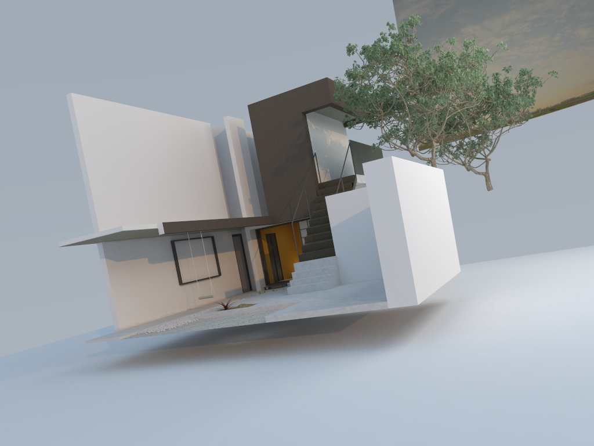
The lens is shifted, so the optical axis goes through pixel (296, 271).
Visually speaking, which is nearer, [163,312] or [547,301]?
[547,301]

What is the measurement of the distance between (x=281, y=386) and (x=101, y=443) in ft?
7.93

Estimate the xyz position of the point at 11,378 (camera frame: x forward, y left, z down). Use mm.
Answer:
(12690, 7065, 2660)

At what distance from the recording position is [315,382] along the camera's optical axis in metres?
7.09

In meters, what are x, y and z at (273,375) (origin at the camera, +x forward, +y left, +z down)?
(7.95, 0.36, 1.61)

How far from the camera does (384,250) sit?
817cm

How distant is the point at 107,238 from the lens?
38.0ft

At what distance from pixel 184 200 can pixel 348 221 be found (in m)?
5.46

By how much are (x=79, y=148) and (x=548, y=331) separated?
1083 centimetres

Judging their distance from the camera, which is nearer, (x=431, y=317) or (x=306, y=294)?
(x=431, y=317)

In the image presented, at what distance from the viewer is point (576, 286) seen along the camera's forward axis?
1072 centimetres

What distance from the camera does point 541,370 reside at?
19.1ft

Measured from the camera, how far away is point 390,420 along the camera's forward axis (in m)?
5.14

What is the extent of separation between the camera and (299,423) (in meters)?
5.56

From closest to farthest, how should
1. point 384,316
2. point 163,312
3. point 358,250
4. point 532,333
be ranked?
1. point 532,333
2. point 384,316
3. point 358,250
4. point 163,312

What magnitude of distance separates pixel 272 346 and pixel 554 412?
21.2 ft

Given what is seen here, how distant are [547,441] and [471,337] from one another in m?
4.01

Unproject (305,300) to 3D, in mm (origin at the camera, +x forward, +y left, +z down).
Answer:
(10731, -188, 608)

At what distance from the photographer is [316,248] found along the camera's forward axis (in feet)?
44.6

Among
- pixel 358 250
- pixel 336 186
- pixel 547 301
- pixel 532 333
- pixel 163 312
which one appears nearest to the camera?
pixel 532 333

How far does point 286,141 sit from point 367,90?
329cm

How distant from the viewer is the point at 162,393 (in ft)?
26.7

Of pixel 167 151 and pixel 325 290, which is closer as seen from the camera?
pixel 325 290
